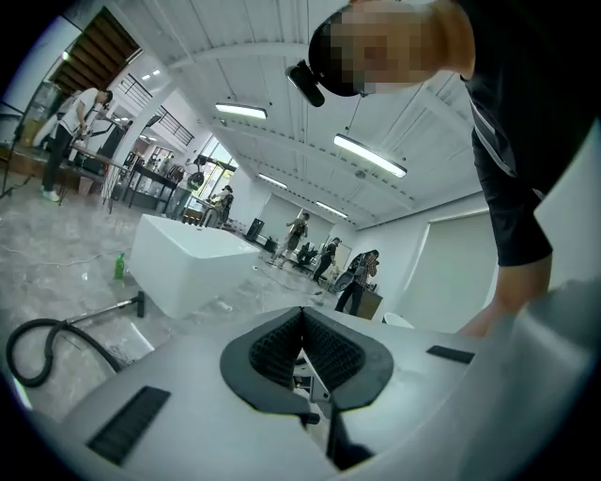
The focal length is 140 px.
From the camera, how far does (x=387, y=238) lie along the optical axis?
361.1 centimetres

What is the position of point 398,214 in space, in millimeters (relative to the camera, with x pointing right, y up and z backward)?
(2562, 639, -3269)

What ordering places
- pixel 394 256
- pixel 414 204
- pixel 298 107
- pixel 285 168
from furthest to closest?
pixel 285 168 → pixel 394 256 → pixel 414 204 → pixel 298 107

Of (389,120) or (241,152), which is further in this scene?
(241,152)

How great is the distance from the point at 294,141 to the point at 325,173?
1.191 meters

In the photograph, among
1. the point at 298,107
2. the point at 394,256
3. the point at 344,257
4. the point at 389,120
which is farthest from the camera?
the point at 344,257

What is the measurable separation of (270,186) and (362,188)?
332.8cm

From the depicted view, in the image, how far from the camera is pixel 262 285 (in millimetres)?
2425

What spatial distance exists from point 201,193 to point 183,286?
5.700 metres

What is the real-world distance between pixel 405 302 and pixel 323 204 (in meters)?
3.778

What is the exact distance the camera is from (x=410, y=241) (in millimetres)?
2664

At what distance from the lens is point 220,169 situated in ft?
15.956

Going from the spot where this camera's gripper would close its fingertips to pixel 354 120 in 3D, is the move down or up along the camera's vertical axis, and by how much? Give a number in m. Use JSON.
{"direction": "up", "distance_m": 1.806}

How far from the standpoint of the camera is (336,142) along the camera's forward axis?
188.1 cm

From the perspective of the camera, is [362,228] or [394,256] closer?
[394,256]

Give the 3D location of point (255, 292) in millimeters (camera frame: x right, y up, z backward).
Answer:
(-687, -823, -2045)

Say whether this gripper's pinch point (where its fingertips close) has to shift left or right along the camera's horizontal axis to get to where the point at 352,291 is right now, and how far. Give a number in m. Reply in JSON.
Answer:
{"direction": "right", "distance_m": 1.027}

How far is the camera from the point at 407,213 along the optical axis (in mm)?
2934

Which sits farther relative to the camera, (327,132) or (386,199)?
(386,199)

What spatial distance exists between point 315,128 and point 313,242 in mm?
3825

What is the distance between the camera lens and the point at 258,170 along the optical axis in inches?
183.65

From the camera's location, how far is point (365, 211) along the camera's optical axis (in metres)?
4.506

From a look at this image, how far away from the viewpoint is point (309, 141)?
2604 mm

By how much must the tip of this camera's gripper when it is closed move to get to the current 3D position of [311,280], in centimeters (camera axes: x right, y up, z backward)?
(35.0, -136.3, -461.2)

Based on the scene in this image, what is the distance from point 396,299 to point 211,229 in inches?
134.77

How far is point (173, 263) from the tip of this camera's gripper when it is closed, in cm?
113.6

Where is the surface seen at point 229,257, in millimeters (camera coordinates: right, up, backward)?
(-693, -184, -1294)
